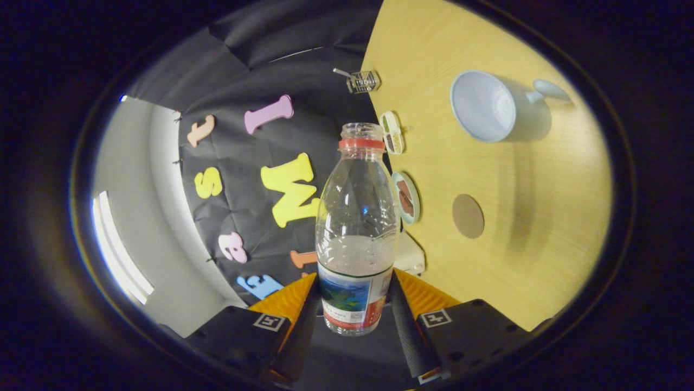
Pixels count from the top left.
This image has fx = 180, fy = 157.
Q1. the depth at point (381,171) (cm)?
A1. approximately 11.0cm

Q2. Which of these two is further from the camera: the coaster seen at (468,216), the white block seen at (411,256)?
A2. the white block

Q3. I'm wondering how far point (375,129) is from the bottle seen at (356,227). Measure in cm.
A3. approximately 7.3cm

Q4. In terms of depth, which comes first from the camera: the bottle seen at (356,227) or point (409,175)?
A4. the bottle seen at (356,227)

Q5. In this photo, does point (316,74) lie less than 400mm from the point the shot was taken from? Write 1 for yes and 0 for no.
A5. 0

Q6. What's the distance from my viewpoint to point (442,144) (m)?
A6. approximately 0.353m

